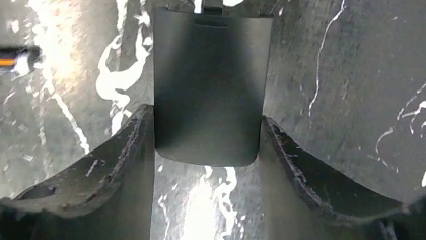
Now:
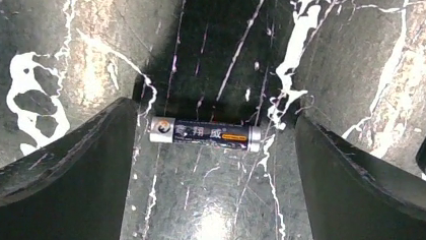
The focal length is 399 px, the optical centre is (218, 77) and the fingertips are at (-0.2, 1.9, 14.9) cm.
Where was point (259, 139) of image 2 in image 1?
[26, 62]
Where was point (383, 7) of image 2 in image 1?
out of view
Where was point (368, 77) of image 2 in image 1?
out of view
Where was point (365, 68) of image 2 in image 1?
out of view
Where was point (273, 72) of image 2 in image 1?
[27, 5]
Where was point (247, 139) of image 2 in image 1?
[16, 63]
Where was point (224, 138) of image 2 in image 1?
out of view
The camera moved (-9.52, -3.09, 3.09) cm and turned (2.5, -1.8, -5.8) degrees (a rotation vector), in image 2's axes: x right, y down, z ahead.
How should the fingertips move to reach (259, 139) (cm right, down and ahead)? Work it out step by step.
Same point in image 1: (26, 62)
Lens distortion: small
Without the rotation = (26, 62) rotated by (-2.5, 1.8, 5.8) degrees = (43, 61)
Shift in x = 43 - 259 = -216 px
Pixels from centre = 43 - 218 = -175 px
Depth = (focal length × move right - pixels from centre × move ahead) / shift = (399 × (-9.52) - (-175) × 3.09) / (-216) = (-3798.48 - (-540.75)) / (-216) = -3257.73 / (-216) = 15.1 cm
Right of the camera = (x - centre x) × depth / focal length = (259 - 218) × 15.1 / 399 = 1.6 cm
Down from the camera = (y - centre y) × depth / focal length = (139 - 77) × 15.1 / 399 = 2.3 cm
From the fingertips = (right, down, depth) - fingertips = (1.6, 2.3, 15.1) - (-0.2, 1.9, 14.9) = (1.8, 0.4, 0.2) cm
If I closed now, would that point be between the fingertips? yes
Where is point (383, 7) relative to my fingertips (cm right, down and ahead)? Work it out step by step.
Same point in image 1: out of view, so can't triangulate
Estimated depth ≈ 13.6 cm
Right of the camera = (x - centre x) × depth / focal length = (383 - 218) × 13.6 / 399 = 5.6 cm
Down from the camera = (y - centre y) × depth / focal length = (7 - 77) × 13.6 / 399 = -2.4 cm
From the fingertips = (right, down, depth) - fingertips = (5.6, -2.4, 13.6) - (-0.2, 1.9, 14.9) = (5.8, -4.3, -1.3) cm
If I closed now, would that point be between the fingertips? no
